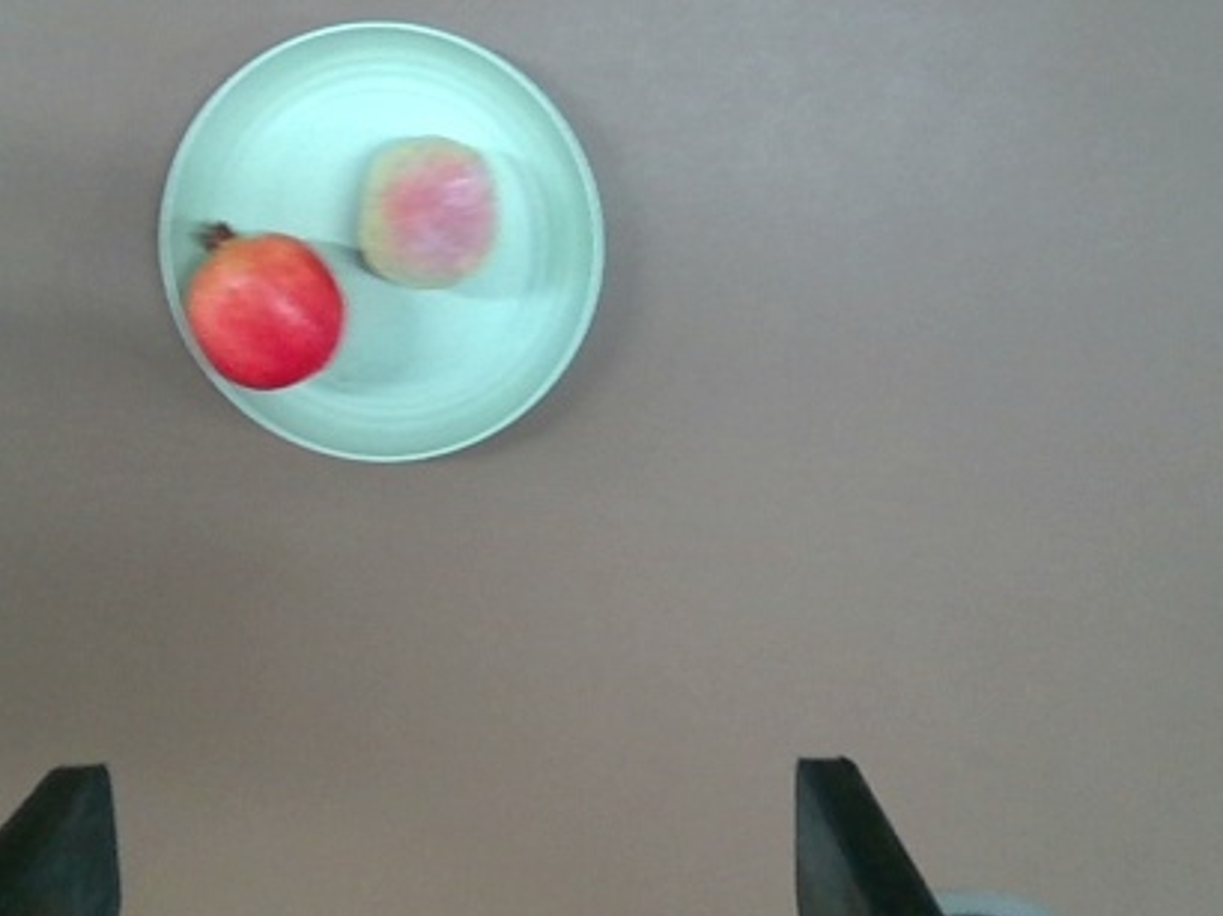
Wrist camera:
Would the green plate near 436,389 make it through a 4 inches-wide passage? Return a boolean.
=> false
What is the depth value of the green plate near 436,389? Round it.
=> It's about 63 centimeters away.
